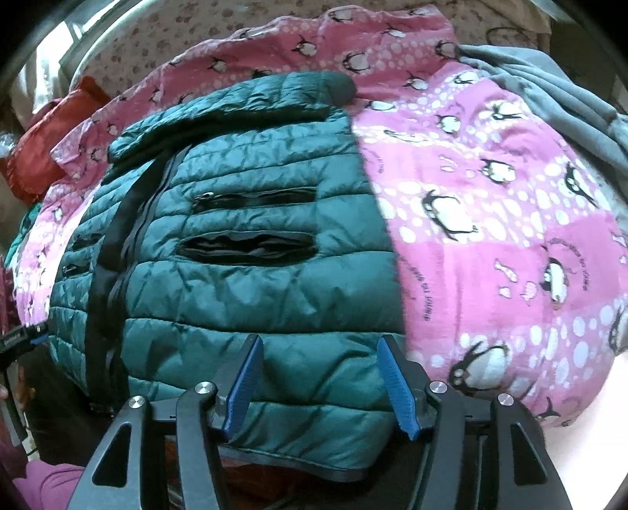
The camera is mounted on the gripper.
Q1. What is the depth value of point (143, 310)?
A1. 148 millimeters or so.

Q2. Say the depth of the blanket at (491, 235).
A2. Maybe 164 millimeters.

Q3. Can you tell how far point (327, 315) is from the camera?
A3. 131 millimeters or so.

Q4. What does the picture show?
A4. A green quilted garment with black zips lies on a pink penguin-patterned cloth, with black and blue gripper fingers in the foreground.

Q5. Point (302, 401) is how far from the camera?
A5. Depth: 122 millimeters.

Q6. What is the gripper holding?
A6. The gripper's fingers are open and don't appear to be holding anything.

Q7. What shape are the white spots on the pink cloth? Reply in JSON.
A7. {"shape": "oval"}

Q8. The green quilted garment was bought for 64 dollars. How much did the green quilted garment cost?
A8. 64 dollars

